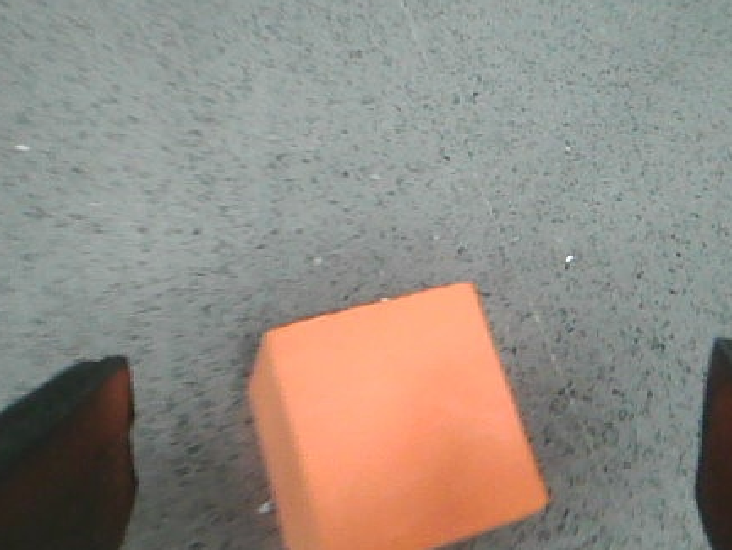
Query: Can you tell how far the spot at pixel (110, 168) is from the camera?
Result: 28.7 centimeters.
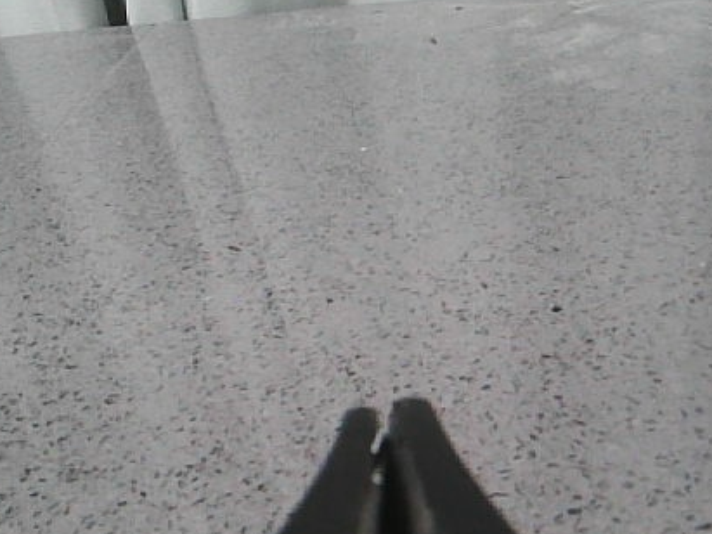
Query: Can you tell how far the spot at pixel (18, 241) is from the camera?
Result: 38.0 centimeters.
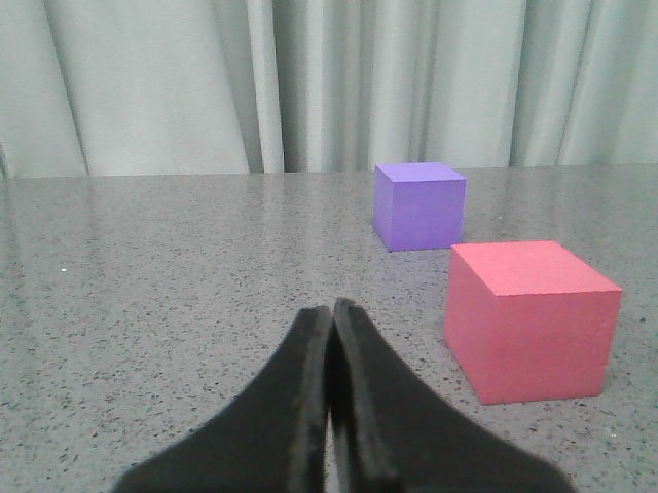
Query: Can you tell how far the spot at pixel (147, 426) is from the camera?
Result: 23.1 centimeters.
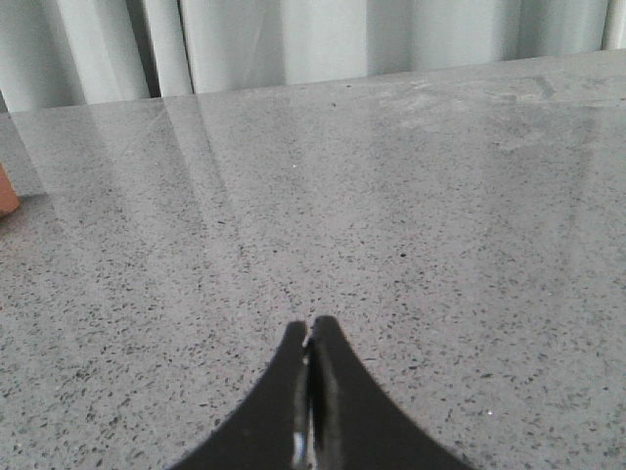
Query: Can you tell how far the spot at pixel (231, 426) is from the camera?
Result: 7.2 centimeters.
